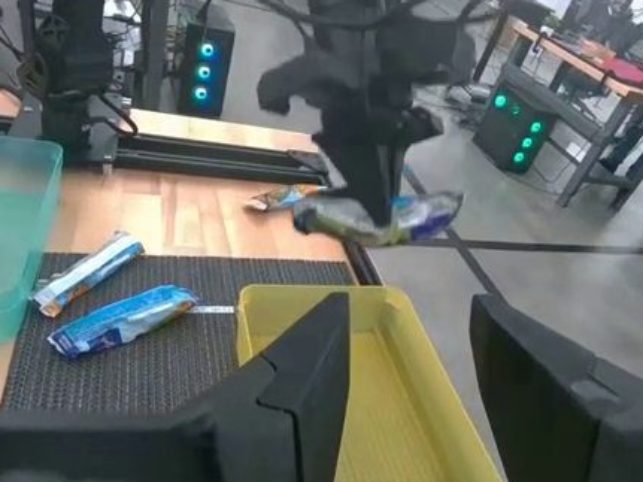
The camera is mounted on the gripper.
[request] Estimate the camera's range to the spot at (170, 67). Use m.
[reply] 2.76 m
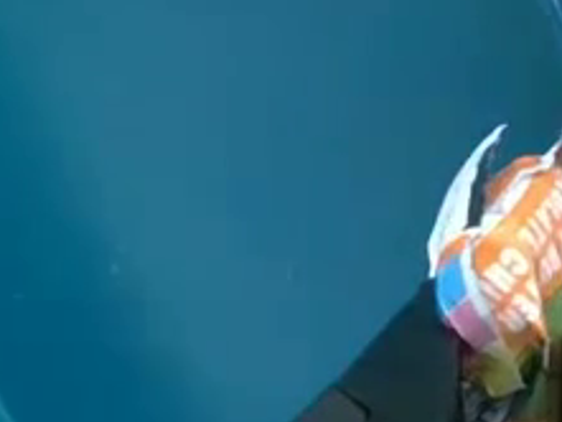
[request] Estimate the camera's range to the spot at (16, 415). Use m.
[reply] 0.23 m
